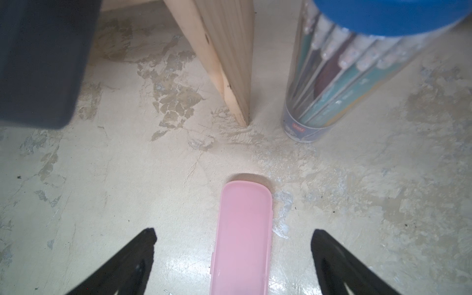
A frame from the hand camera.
Lining the jaws up with the blue-lidded pencil tube located at [345, 76] requires a translation of 0.061 metres to the right and 0.079 metres up.
From the lens, the blue-lidded pencil tube located at [345, 76] is about 0.091 metres away.
